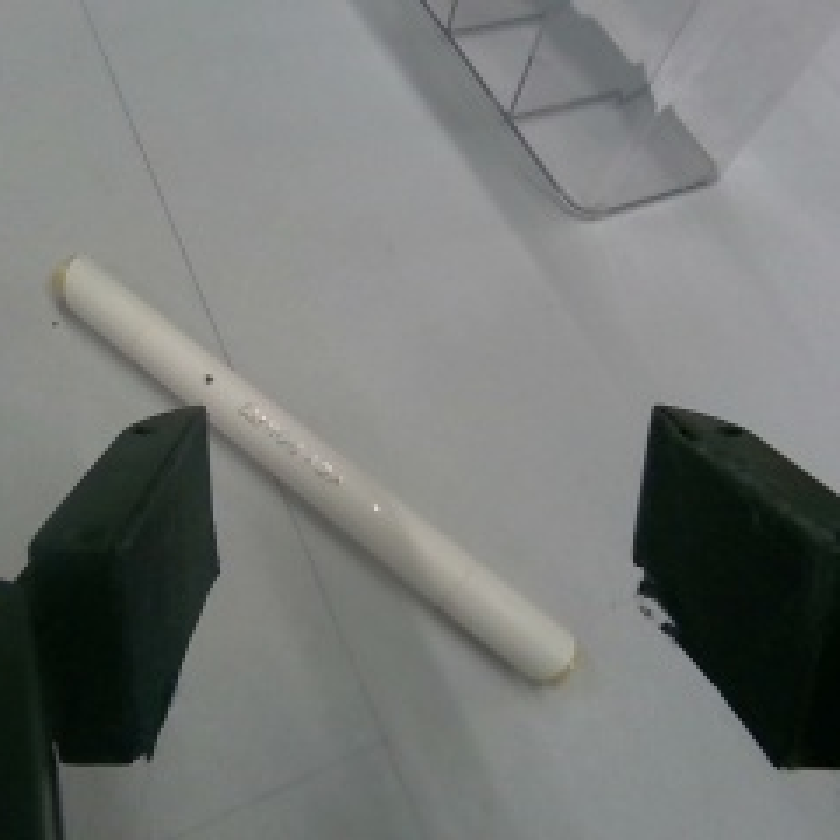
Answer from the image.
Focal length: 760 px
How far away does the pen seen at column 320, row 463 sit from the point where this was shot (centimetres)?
~16.5 centimetres
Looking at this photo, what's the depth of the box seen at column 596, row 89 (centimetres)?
~19.6 centimetres
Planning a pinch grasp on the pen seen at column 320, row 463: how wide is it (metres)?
~0.013 metres
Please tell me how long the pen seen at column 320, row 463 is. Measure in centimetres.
~14.5 centimetres
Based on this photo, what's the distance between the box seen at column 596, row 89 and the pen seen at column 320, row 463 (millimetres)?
~123 millimetres
